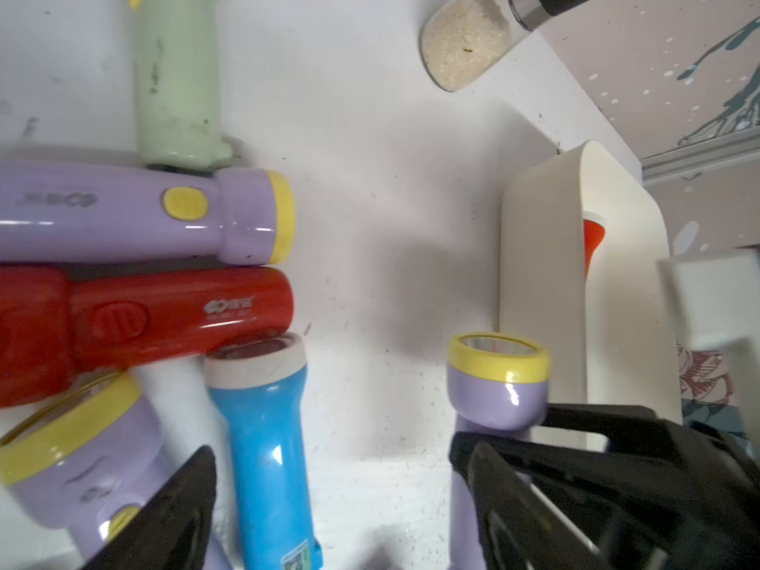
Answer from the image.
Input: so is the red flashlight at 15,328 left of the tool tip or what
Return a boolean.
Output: True
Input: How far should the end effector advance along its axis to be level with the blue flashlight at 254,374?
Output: 4.2 centimetres.
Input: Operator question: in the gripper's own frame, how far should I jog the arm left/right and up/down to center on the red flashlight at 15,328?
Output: Left: 10.0 centimetres, then up: 2.8 centimetres.
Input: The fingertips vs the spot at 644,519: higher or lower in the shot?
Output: Higher.
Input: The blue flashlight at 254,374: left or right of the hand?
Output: Left.
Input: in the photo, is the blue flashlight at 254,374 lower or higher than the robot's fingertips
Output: Higher.
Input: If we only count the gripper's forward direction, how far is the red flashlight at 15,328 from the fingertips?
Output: 2.0 centimetres.
